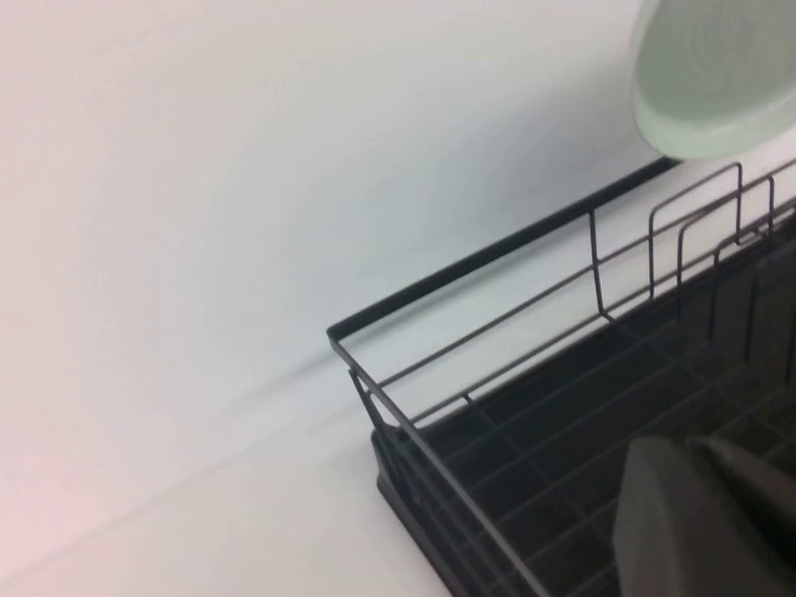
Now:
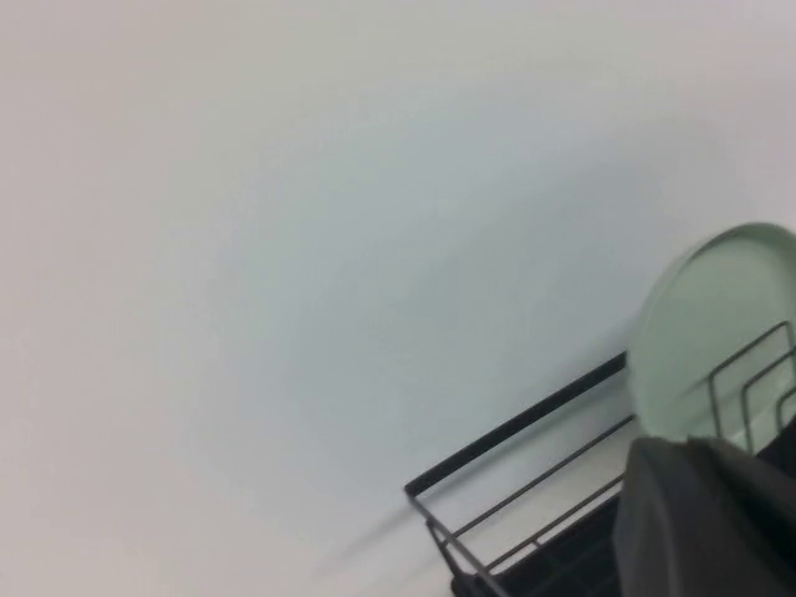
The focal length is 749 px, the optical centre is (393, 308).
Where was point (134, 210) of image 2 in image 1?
out of view
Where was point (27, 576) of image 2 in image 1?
out of view
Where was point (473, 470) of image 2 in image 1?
[405, 318]
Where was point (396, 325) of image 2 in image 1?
[330, 142]
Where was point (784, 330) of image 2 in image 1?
[764, 185]
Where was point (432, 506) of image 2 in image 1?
[356, 351]
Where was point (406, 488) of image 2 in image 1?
[329, 331]
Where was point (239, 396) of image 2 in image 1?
[132, 210]
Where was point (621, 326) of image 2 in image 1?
[585, 169]
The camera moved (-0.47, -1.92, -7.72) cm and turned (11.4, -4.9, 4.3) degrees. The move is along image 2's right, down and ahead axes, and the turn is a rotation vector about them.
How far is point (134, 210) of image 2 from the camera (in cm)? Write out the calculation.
In image 1: out of view, so can't triangulate
Depth by eye ≈ 46.1 cm
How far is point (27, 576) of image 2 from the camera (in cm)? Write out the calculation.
In image 1: out of view, so can't triangulate
Depth by eye ≈ 49.1 cm
